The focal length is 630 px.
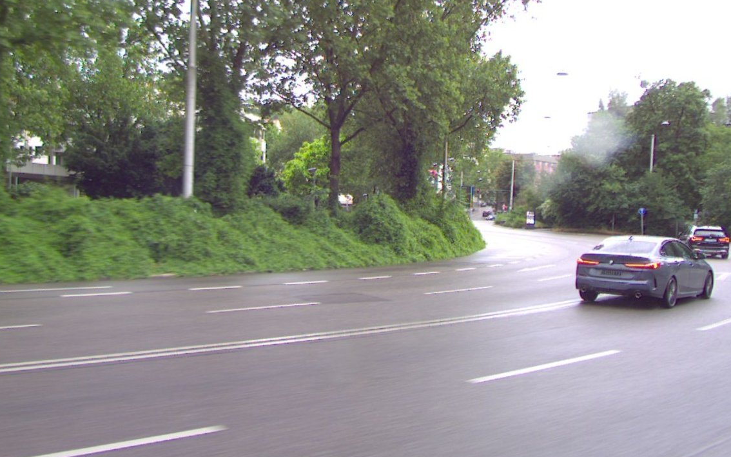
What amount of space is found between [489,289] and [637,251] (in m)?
3.62

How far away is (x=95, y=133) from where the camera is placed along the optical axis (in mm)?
36433

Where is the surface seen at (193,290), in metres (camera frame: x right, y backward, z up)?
(-3.86, -13.84, -1.33)

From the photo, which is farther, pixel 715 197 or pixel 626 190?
pixel 626 190

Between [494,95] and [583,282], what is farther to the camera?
[494,95]

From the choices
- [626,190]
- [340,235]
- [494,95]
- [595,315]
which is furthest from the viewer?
[626,190]

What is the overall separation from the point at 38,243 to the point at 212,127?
9104 mm

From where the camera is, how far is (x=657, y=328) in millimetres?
10303

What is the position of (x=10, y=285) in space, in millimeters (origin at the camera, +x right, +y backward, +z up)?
(-8202, -13874, -1280)

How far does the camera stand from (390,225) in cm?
2883

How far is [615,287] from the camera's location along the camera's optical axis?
1281cm

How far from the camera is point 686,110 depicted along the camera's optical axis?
8162 cm

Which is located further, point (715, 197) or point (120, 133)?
point (715, 197)

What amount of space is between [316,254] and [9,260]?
35.9ft

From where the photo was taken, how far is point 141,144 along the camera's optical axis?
34.4 metres

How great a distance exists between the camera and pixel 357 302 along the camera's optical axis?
1240 cm

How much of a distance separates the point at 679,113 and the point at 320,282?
265ft

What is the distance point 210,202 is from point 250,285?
10.3m

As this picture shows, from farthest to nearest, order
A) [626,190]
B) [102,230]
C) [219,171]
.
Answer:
[626,190]
[219,171]
[102,230]

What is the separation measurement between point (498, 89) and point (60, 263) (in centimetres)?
2627

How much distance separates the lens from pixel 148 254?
19.0 meters

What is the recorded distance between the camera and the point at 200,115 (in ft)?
83.0

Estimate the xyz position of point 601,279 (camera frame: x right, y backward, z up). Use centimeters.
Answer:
(459, -1309, -96)
